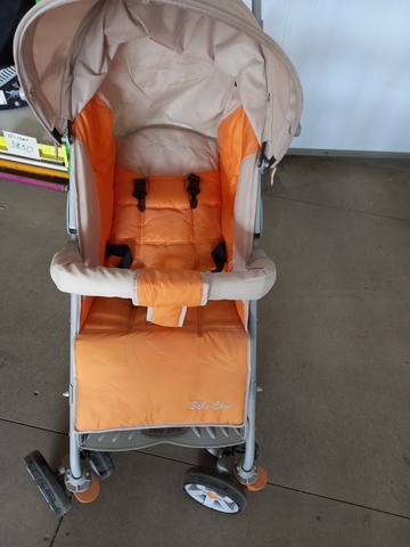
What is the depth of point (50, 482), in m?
0.96
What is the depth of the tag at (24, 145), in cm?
198.0
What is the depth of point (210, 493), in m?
0.98
